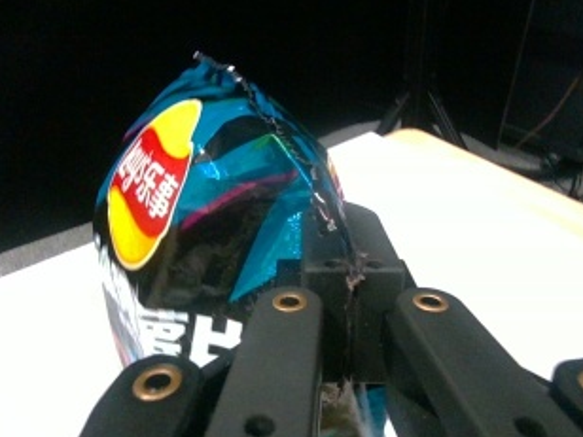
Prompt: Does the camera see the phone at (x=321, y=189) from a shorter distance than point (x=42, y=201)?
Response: No phone in this image.

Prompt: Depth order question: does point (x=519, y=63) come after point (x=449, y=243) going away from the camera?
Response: Yes.

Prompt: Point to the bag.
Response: (x=197, y=209)

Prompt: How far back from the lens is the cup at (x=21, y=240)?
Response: No cup in view.

